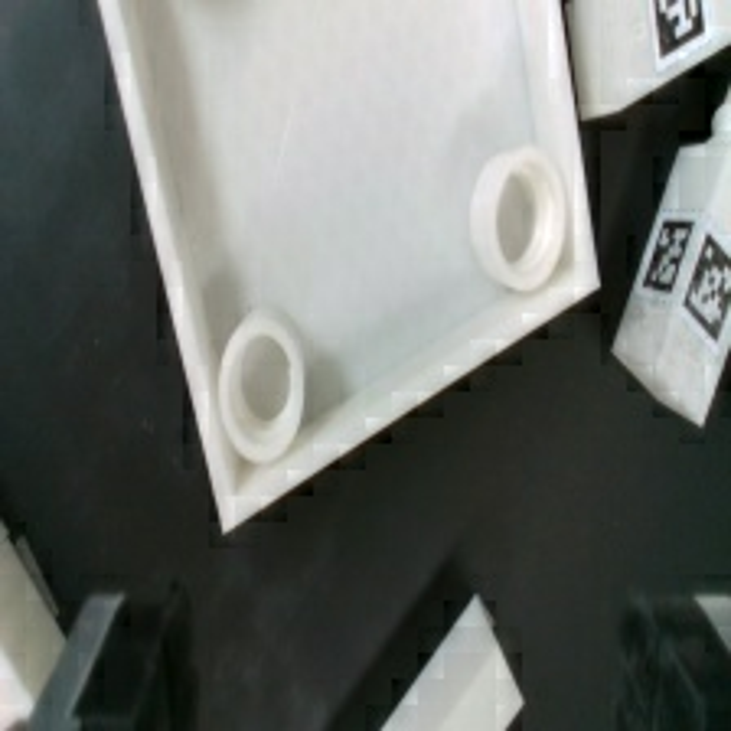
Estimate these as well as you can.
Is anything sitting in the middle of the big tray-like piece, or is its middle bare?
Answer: Its middle is bare
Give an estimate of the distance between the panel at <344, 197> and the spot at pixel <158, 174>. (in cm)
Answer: Approximately 7.5 centimeters.
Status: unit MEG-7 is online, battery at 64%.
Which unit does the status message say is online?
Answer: MEG-7
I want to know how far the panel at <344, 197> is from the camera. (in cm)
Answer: Approximately 22.5 centimeters.
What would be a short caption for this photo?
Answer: White parts on a dark surface
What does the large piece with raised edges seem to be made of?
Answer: White plastic
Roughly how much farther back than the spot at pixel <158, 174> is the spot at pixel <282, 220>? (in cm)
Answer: Approximately 3.3 centimeters.
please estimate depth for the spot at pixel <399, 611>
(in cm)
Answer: Approximately 24.9 centimeters.
